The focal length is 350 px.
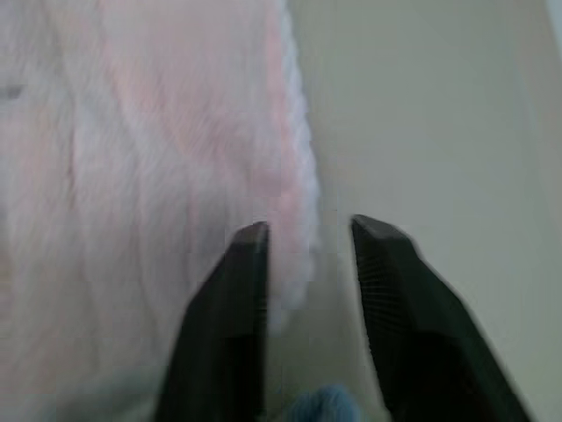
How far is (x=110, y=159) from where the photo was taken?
0.275 ft

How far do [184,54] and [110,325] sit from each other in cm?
7.7

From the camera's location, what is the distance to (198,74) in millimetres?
104

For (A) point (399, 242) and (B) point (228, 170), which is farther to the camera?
(B) point (228, 170)

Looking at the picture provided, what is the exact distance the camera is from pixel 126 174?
8.5cm

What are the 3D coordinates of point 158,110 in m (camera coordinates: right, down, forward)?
(-0.032, -0.027, 0.094)

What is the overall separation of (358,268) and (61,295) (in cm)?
7.1

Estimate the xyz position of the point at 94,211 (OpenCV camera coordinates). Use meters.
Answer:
(-0.043, 0.001, 0.080)

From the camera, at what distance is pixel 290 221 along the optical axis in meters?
0.114

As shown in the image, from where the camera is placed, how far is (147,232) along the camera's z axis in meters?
0.086

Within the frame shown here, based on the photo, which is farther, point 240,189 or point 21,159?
point 240,189

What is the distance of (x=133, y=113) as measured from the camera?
0.294ft

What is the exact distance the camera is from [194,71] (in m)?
0.103

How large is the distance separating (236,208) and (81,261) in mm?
43

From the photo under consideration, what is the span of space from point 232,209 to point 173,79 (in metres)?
0.041

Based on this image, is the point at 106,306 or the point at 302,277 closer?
the point at 106,306

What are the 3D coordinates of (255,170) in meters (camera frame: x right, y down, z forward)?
(-0.007, -0.012, 0.111)

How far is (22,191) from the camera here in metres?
0.073

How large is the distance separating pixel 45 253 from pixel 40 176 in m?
0.017

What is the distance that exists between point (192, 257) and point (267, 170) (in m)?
0.038

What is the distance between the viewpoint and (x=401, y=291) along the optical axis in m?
0.065
